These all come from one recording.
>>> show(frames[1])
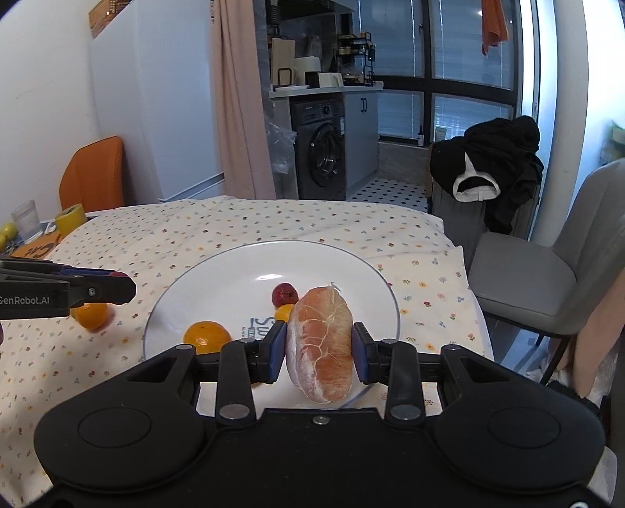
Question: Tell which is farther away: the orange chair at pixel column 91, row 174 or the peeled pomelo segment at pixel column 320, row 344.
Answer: The orange chair, I'd say.

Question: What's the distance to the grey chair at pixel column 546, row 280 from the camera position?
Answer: About 71.8 cm.

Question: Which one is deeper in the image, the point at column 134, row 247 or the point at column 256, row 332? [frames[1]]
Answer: The point at column 134, row 247 is more distant.

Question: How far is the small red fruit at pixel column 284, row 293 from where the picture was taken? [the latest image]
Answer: It's 25.6 cm away.

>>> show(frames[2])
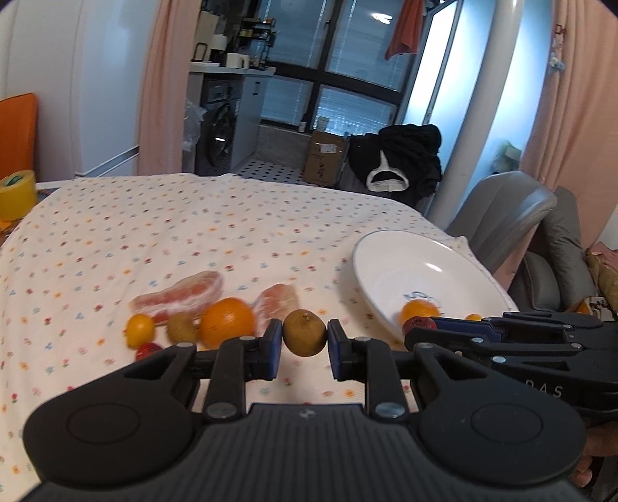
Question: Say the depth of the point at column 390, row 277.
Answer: Looks like 33.4 cm.

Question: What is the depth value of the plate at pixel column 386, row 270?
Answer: 33.6 cm or so.

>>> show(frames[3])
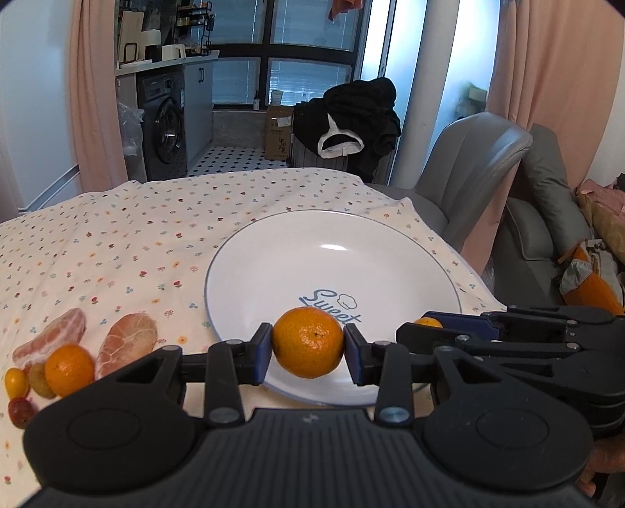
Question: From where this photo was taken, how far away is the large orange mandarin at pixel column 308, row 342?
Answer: 13.2 cm from the camera.

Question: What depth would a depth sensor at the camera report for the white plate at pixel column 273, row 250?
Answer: I'd estimate 27.6 cm.

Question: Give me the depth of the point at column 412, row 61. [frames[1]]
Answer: It's roughly 209.1 cm from the lens.

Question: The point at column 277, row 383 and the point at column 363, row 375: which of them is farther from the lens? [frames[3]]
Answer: The point at column 277, row 383 is farther.

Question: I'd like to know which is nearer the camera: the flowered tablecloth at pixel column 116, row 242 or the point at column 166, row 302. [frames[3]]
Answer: The point at column 166, row 302.

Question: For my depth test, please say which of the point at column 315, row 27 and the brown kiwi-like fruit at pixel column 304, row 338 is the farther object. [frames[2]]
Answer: My answer is the point at column 315, row 27.

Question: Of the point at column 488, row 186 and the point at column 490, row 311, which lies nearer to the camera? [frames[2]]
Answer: The point at column 490, row 311 is nearer.

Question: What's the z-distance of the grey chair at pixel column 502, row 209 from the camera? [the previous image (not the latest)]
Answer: Estimated at 96.7 cm.

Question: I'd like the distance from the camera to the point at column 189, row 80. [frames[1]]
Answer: Around 90.4 cm.

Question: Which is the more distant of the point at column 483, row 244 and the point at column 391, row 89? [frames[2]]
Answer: The point at column 391, row 89.

